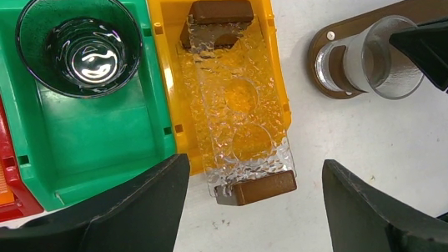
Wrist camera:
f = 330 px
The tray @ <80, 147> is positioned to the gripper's left.
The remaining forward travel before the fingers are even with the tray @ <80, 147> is 11cm.
